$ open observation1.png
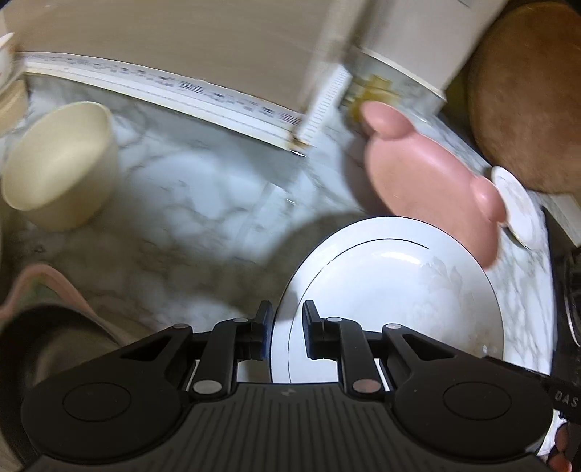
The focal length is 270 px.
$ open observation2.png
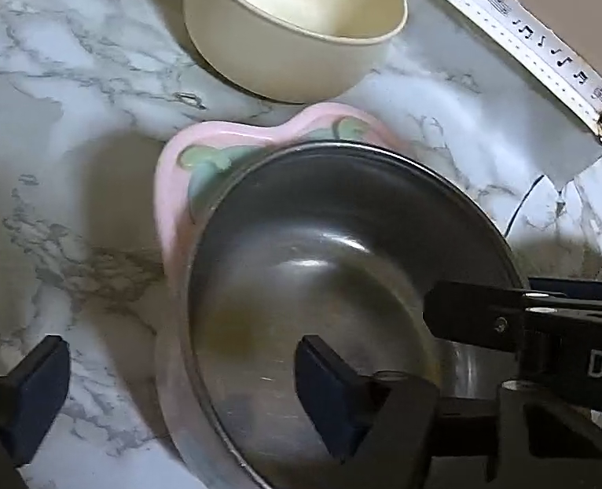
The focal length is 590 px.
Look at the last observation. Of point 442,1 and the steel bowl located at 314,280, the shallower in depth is the steel bowl located at 314,280.
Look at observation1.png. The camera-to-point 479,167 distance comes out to 35 cm.
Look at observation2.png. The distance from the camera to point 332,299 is 20 cm.
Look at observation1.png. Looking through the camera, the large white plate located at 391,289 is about 19 cm away.
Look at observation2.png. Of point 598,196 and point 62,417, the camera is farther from point 598,196.
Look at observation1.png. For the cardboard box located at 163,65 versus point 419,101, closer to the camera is the cardboard box located at 163,65.
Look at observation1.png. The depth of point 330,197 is 25 cm.
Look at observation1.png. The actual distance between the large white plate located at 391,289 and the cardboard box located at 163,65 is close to 26 cm.
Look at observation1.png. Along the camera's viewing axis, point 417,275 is 19 cm out.
